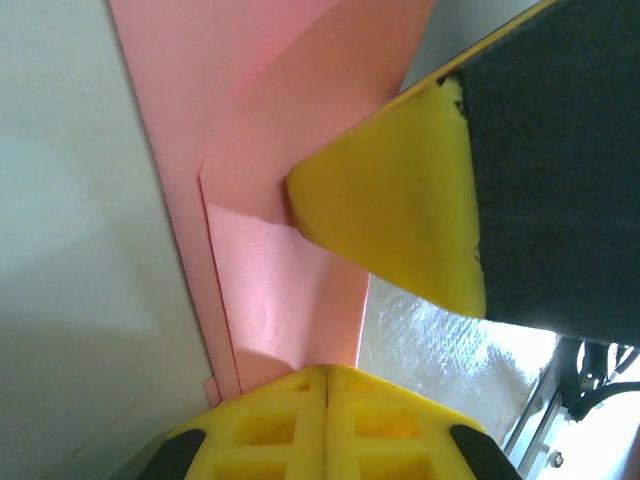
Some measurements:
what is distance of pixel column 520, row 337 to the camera approx. 18.5 cm
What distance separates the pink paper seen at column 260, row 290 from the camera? approx. 7.8 cm
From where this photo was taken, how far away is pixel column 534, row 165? approx. 4.7 cm
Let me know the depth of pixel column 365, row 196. approx. 6.0 cm
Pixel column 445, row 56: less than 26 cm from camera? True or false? true
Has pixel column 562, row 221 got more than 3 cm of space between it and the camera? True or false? true
